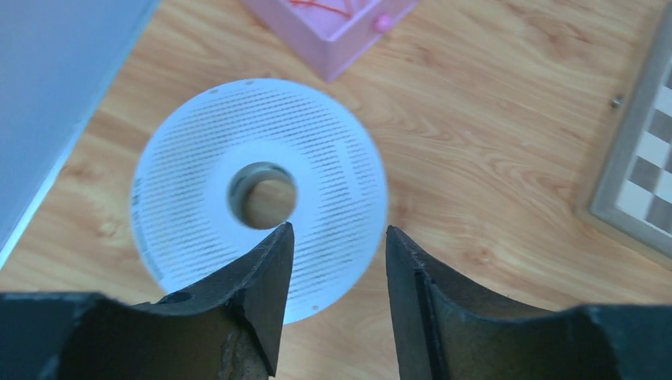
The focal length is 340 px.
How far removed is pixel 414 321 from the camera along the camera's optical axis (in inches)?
3.68

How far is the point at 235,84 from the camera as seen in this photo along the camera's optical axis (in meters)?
0.285

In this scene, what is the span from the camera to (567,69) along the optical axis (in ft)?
1.287

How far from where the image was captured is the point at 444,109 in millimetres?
369

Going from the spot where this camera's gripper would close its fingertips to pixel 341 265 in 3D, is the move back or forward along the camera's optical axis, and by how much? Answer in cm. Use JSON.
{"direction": "forward", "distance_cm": 11.5}

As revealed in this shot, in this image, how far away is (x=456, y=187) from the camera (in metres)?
0.354

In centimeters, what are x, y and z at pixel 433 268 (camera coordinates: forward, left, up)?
(9.8, -2.6, -2.2)

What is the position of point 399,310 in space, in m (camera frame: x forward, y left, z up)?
(0.115, -0.019, -0.040)

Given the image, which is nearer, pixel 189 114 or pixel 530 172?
pixel 189 114

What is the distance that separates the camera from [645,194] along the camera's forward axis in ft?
1.124

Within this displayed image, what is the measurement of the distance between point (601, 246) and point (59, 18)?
571 mm

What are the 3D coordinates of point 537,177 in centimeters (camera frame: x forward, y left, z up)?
(36.3, -20.9, 1.7)

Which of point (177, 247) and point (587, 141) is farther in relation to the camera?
point (587, 141)

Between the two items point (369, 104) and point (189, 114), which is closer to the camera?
point (189, 114)

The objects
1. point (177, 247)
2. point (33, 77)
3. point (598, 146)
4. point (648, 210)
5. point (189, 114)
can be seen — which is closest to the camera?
point (177, 247)

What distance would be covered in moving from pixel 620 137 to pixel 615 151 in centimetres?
1.8

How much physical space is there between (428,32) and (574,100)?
183 mm

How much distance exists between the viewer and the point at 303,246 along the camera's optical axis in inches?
10.41

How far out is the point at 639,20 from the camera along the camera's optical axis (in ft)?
1.357

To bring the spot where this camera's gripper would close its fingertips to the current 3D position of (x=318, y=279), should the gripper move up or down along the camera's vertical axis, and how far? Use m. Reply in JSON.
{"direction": "down", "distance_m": 0.048}

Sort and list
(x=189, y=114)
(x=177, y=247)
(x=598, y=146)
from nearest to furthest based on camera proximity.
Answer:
(x=177, y=247) → (x=189, y=114) → (x=598, y=146)

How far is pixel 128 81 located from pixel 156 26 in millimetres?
68

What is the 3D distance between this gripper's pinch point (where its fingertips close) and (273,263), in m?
0.050

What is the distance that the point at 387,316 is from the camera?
1.063 feet

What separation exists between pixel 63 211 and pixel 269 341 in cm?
32.2

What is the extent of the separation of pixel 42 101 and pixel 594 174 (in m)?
0.548

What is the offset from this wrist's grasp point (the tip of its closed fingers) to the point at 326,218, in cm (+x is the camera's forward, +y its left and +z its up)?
(12.1, 1.1, -0.2)
